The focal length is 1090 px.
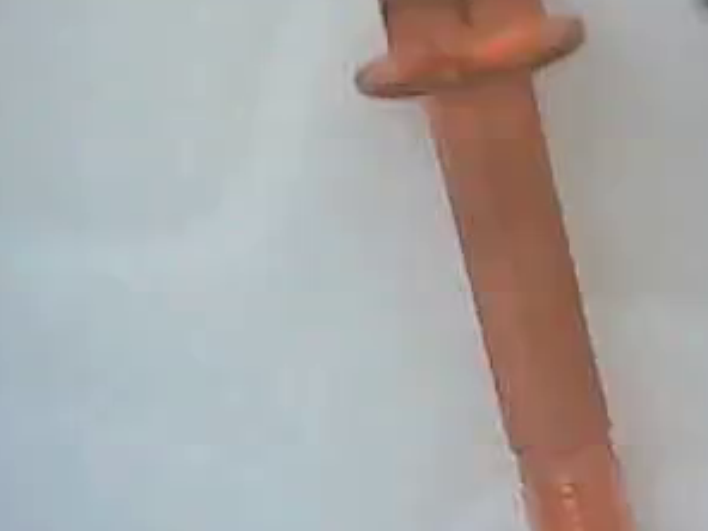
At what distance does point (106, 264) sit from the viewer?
208 mm

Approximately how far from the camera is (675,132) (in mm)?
222

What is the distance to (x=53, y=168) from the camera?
208 mm

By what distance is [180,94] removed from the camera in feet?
0.697

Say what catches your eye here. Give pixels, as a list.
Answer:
- copper bolt [513,338]

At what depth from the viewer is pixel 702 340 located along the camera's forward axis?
0.219 meters

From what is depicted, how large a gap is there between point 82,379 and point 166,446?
0.80 inches

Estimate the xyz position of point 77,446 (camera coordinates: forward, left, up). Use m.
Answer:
(0.204, 0.052, -0.034)

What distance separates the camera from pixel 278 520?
20.7 centimetres

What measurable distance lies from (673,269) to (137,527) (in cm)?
11.5

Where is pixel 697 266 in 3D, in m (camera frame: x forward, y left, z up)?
(0.220, -0.068, 0.000)

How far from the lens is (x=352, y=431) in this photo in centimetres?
21.0

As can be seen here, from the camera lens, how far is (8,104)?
209mm

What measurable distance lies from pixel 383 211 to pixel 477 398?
4.1cm

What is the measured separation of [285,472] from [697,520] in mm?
80
